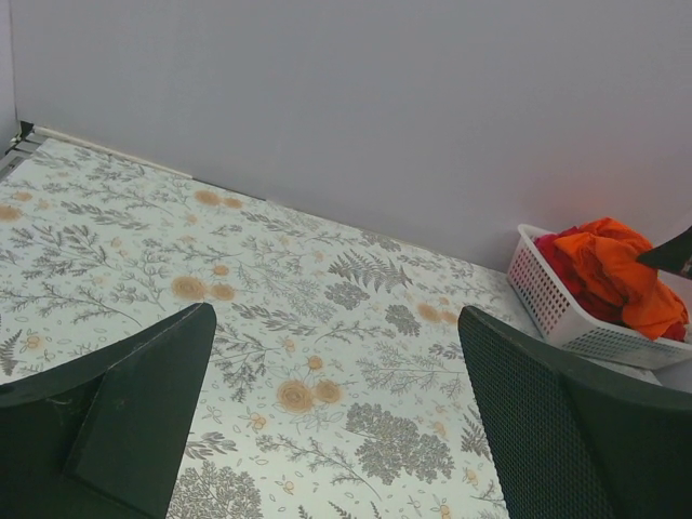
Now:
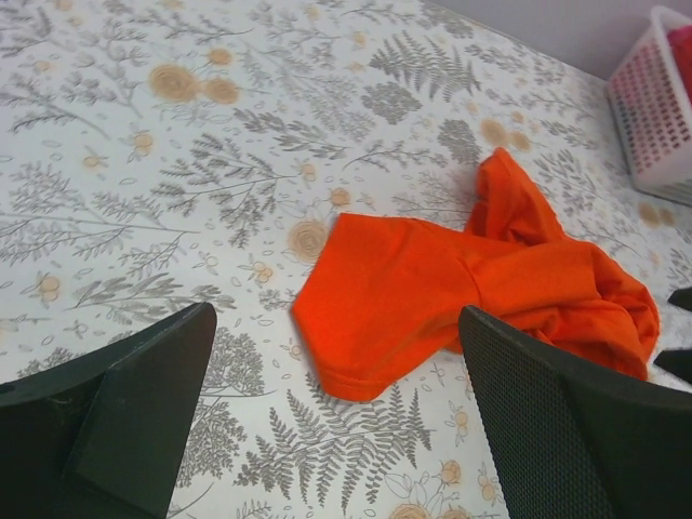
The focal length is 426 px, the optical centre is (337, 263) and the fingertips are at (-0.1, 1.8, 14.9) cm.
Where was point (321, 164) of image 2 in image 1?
[298, 339]
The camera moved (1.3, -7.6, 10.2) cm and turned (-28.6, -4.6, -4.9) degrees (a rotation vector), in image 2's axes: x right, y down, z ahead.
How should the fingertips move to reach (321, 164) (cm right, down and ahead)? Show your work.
In image 1: (298, 339)
Lens distortion: small
Without the rotation = (298, 339) rotated by (28.6, 4.6, 4.9) degrees = (335, 119)
Disparity in y = 119 − 164 = -45 px
Pixels from centre = 119 − 263 = -144 px
Depth = (focal length × move down − pixels from centre × move ahead) ÷ disparity = (426 × (-7.6) − (-144) × 10.2) ÷ (-45) = (-3237.6 − (-1468.8)) ÷ (-45) = -1768.8 ÷ (-45) = 39.3 cm
Right of the camera = (x − centre x) × depth ÷ focal length = (321 − 337) × 39.3 ÷ 426 = -1.5 cm
Down from the camera = (y − centre y) × depth ÷ focal length = (164 − 263) × 39.3 ÷ 426 = -9.1 cm
From the fingertips = (right, down, depth) − fingertips = (-1.5, -9.1, 39.3) − (-0.1, 1.8, 14.9) = (-1.4, -10.9, 24.4) cm
Would the fingertips close on that exact spot? no
